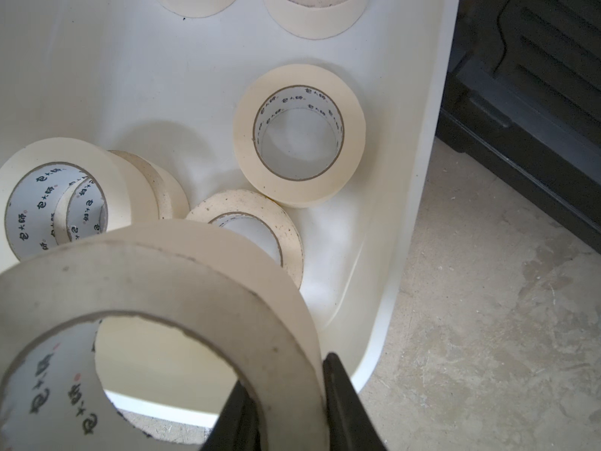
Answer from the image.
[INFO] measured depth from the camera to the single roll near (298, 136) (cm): 25.9
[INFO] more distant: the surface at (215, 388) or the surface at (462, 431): surface at (462, 431)
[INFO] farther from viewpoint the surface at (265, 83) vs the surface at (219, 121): surface at (219, 121)
